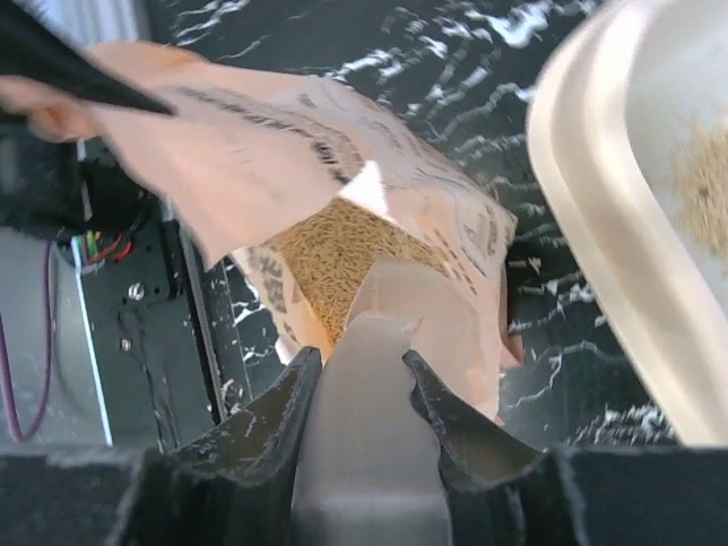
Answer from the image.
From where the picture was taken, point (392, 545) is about 7.0 cm away.
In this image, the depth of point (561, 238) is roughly 36.6 cm.
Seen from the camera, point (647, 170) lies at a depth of 34.5 cm.
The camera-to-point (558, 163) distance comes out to 28.6 cm.
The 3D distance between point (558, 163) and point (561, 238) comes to 9.4 cm.
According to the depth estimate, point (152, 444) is 47.9 cm from the camera.
